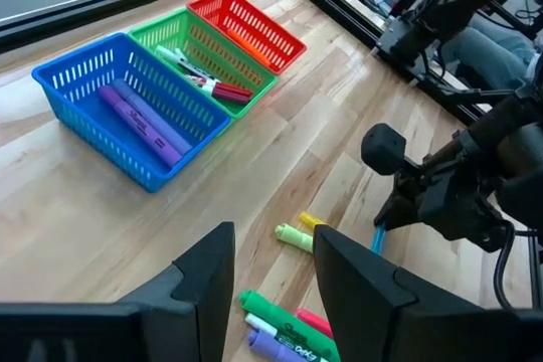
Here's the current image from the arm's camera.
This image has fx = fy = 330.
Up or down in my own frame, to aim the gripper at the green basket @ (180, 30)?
up
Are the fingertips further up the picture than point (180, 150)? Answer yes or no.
no
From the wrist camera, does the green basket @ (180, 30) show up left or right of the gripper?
left
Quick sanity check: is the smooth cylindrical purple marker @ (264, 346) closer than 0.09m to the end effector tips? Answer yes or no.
no
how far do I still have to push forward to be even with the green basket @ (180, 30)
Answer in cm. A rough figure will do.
37
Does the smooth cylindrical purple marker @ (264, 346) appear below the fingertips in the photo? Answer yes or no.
yes
